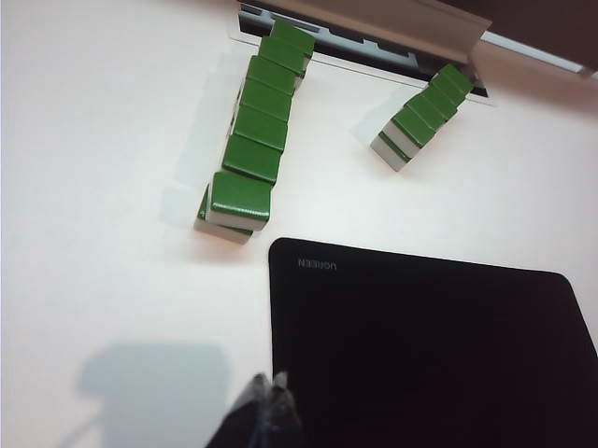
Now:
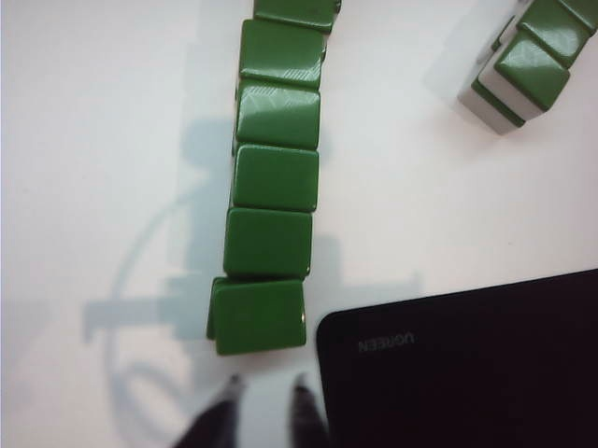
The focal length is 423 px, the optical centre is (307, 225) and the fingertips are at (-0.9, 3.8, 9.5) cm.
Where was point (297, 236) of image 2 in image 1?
[270, 160]
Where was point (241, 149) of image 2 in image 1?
[242, 106]
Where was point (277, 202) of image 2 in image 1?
[260, 139]
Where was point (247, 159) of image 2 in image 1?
[245, 112]
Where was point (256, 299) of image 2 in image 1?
[241, 184]
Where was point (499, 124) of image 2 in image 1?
[394, 162]
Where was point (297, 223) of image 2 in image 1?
[271, 154]
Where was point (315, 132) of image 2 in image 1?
[287, 113]
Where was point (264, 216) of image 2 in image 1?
[251, 143]
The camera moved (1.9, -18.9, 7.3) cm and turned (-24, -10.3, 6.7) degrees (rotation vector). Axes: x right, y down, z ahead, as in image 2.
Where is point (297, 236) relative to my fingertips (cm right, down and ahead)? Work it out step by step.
Same point in image 1: (270, 160)
Lens distortion: small
Corrected for the turn = (270, 160) rotated by (24, 10.3, -6.7) degrees = (327, -46)
Shift in y = -46 − 236 = -282 px
Pixels from centre = -46 − 225 = -271 px
Depth = (focal length × move down − pixels from centre × move ahead) / shift = (423 × (-18.9) − (-271) × 7.3) / (-282) = (-7994.7 − (-1978.3)) / (-282) = -6016.4 / (-282) = 21.3 cm
Right of the camera = (x − centre x) × depth / focal length = (297 − 307) × 21.3 / 423 = -0.5 cm
Down from the camera = (y − centre y) × depth / focal length = (236 − 225) × 21.3 / 423 = 0.6 cm
From the fingertips = (right, down, depth) − fingertips = (-0.5, 0.6, 21.3) − (-0.9, 3.8, 9.5) = (0.4, -3.2, 11.8) cm
Between the fingers? no
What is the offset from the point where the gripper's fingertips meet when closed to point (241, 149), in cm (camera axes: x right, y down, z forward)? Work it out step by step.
Same point in image 1: (242, 106)
Lens distortion: small
Corrected for the turn = (242, 106) rotated by (24, 10.3, -6.7) degrees = (285, -115)
Shift in y = -115 − 149 = -264 px
Pixels from centre = -115 − 225 = -340 px
Depth = (focal length × move down − pixels from centre × move ahead) / shift = (423 × (-18.9) − (-340) × 7.3) / (-264) = (-7994.7 − (-2482)) / (-264) = -5512.7 / (-264) = 20.9 cm
Right of the camera = (x − centre x) × depth / focal length = (241 − 307) × 20.9 / 423 = -3.3 cm
Down from the camera = (y − centre y) × depth / focal length = (149 − 225) × 20.9 / 423 = -3.8 cm
From the fingertips = (right, down, depth) − fingertips = (-3.3, -3.8, 20.9) − (-0.9, 3.8, 9.5) = (-2.4, -7.6, 11.4) cm
Between the fingers? no
